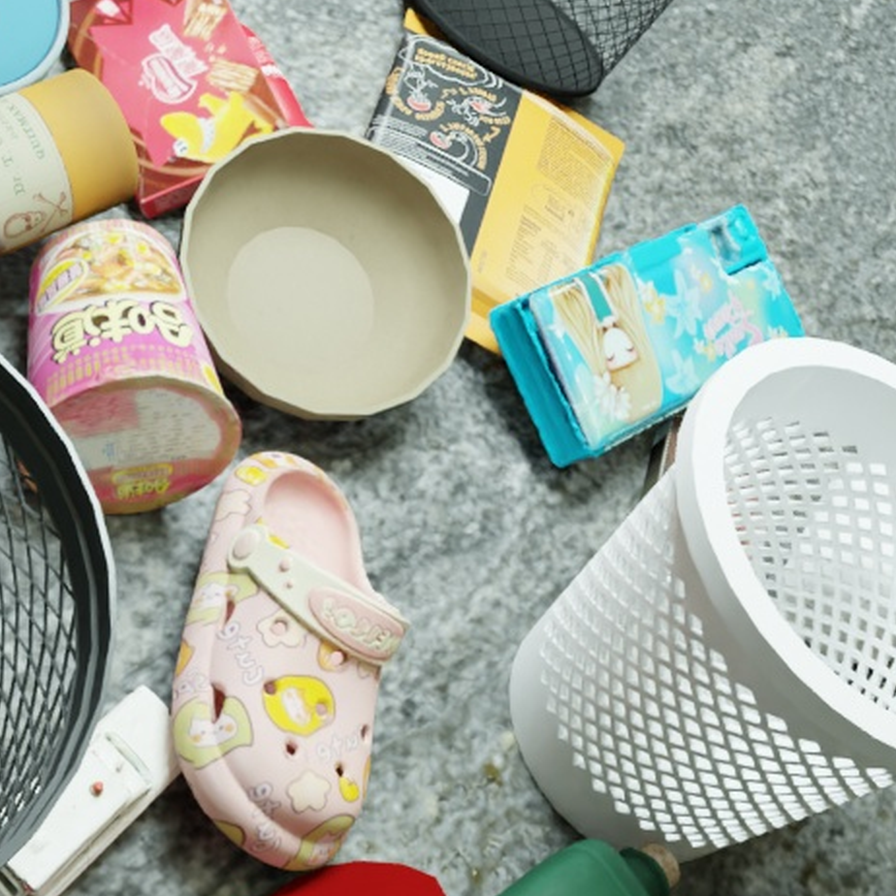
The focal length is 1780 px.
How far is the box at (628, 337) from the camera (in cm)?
99.3
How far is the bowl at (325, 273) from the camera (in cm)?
89.5
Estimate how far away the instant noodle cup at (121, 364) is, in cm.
80.8
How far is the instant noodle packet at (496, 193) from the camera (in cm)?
102.4
